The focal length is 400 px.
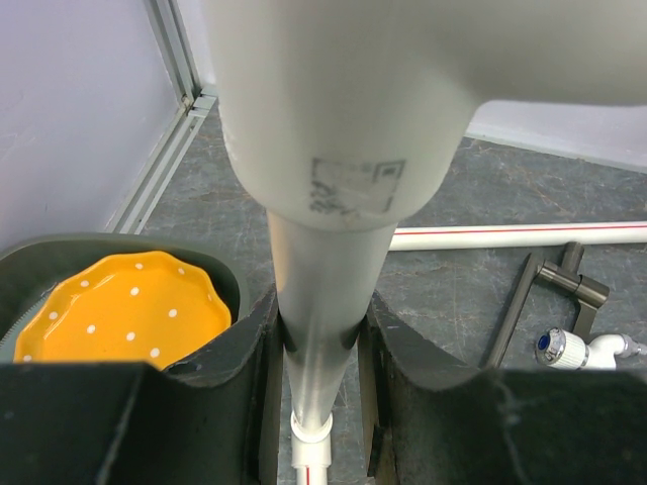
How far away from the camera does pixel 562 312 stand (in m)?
0.423

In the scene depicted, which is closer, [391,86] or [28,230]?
[391,86]

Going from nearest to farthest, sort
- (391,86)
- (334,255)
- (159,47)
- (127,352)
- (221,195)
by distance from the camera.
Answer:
1. (391,86)
2. (334,255)
3. (127,352)
4. (221,195)
5. (159,47)

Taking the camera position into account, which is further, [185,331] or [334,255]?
[185,331]

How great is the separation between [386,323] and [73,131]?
1.502 feet

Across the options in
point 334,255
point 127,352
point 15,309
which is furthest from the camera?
point 15,309

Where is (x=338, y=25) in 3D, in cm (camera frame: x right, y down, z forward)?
(0.1, -2.5, 4.4)

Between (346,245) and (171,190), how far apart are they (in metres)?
0.456

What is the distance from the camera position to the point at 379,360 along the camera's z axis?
9.0 centimetres

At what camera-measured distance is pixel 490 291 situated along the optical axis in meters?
0.433

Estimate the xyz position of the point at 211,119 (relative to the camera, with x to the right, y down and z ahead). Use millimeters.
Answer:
(-163, -173, 547)

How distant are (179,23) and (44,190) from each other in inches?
11.06

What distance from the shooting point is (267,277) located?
1.416ft

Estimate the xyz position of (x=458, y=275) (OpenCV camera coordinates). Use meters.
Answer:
(0.144, 0.034, 0.441)

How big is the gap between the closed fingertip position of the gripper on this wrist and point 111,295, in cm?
31.1

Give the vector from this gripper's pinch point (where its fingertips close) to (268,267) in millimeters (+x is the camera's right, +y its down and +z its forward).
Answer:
(-65, 6, 289)

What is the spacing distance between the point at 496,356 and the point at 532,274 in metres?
0.101

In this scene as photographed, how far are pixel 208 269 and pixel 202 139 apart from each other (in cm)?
22.9

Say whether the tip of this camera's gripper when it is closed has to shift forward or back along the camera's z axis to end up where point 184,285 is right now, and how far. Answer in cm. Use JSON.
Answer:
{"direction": "forward", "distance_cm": 22.8}

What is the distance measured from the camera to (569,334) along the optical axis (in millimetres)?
375

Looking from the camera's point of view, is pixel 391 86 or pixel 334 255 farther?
pixel 334 255

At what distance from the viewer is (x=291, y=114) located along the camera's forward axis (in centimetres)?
5.4

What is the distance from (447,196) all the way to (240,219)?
25.6 centimetres

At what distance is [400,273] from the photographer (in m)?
0.440

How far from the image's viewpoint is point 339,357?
0.140 m

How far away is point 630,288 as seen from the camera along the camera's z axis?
441 millimetres

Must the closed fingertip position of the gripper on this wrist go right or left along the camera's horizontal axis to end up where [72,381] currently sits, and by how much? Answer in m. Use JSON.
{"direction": "left", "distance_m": 0.020}
